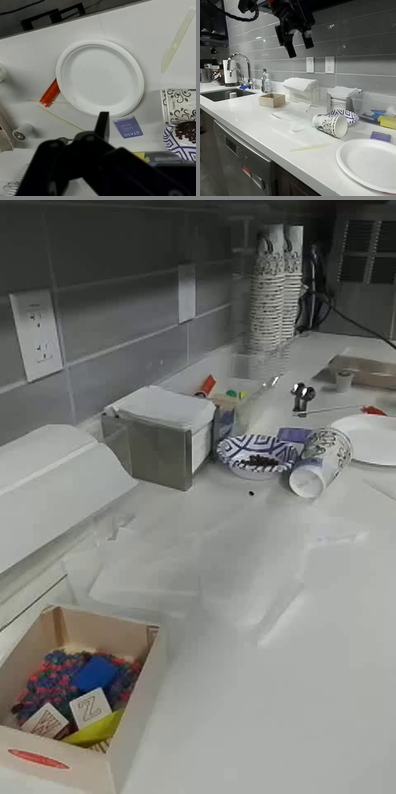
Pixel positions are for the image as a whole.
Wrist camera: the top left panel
estimated width of the purple packet at x=128, y=127 - 2.6 in
distance between the tabletop at x=150, y=29 and the pale plastic knife at x=177, y=42 - 2.5 in
front-most of the paper cup at x=191, y=103, the white plate at x=101, y=77 - the paper cup
depth reading for the tabletop at x=150, y=29 - 16.8 in
lens-to-purple packet at x=128, y=127 distance - 22.8 in
